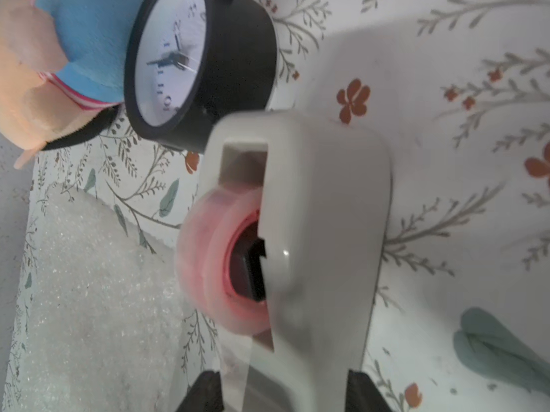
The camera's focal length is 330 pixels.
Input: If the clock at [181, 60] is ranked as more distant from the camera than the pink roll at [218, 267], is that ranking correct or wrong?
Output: Correct.
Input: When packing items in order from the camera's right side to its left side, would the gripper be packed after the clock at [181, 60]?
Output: No.
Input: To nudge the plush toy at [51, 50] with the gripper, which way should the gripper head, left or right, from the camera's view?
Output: Left.
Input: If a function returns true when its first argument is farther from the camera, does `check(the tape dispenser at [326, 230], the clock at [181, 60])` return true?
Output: No.
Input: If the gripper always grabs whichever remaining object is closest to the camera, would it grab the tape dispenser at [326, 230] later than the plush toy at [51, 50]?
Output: No.
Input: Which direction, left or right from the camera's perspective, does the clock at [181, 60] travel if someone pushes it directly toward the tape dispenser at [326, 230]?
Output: Right.
